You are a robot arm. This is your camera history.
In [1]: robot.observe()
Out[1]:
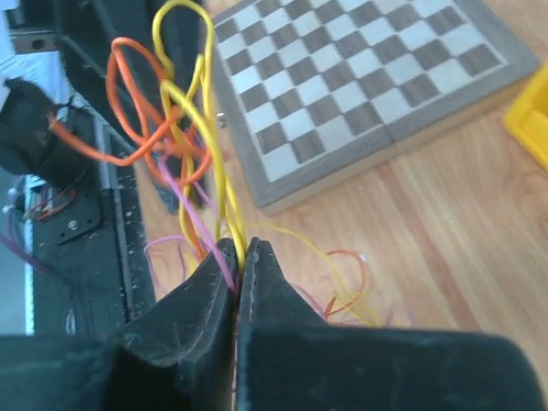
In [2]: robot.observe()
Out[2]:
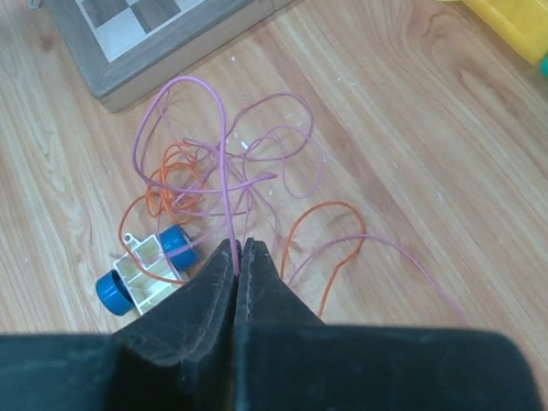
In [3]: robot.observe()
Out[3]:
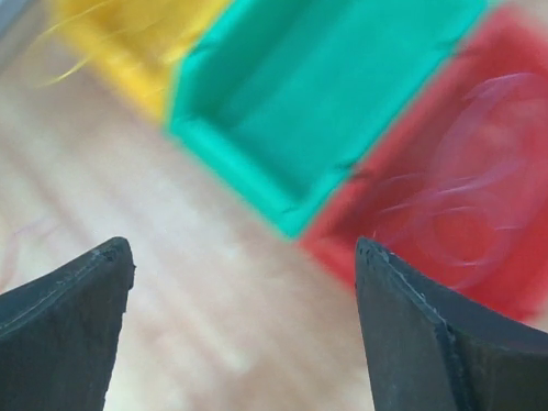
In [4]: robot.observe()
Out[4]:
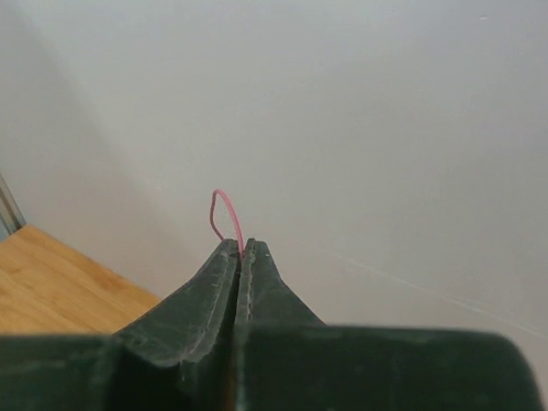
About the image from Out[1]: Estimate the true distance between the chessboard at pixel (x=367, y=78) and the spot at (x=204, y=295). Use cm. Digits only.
42.1
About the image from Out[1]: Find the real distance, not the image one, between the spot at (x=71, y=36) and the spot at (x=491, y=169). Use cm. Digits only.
36.6
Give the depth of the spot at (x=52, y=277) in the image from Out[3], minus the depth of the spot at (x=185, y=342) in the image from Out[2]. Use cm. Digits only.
3.5
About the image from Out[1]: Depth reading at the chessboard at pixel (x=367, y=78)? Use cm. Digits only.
47.6
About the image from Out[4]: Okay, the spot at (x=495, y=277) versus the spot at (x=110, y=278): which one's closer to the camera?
spot at (x=495, y=277)
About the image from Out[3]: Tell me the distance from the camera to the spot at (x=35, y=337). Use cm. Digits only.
8.6
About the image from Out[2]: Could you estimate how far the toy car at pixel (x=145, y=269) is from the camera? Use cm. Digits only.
28.2
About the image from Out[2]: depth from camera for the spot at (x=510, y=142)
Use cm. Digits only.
28.9
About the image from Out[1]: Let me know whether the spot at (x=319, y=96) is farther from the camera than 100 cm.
no
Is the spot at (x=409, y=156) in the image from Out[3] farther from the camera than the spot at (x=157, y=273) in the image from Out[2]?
yes
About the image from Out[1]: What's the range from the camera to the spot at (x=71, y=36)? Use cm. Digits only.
17.4
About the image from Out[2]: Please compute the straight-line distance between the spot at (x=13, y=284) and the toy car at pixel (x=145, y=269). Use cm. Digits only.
11.2
